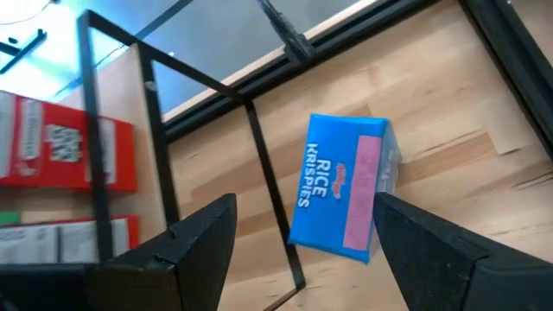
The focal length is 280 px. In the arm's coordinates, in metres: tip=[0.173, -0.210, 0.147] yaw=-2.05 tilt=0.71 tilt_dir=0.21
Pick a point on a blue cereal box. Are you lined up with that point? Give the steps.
Blue cereal box: at (352, 158)
Spot straight below the gripper: (335, 203)
Error right in the picture ≈ 0.009 m
Error up in the picture ≈ 0.022 m
Picture right, in the arm's axes = (cos(yaw), sin(yaw)) = (cos(-2.05), sin(-2.05)) = (-0.461, -0.887)
Picture up, in the arm's axes = (-sin(yaw), cos(yaw)) = (0.887, -0.461)
Move = error right × picture right + error up × picture up = 0.009 × (-0.461, -0.887) + 0.022 × (0.887, -0.461) = (0.015, -0.018) m
Target = tip + move = (0.173, -0.210) + (0.015, -0.018) = (0.188, -0.228) m
Length of the move = √(0.015² + (-0.018)²) = 0.023 m
Lined up (within 0.02 m)? 0.023 ≥ 0.02, so no
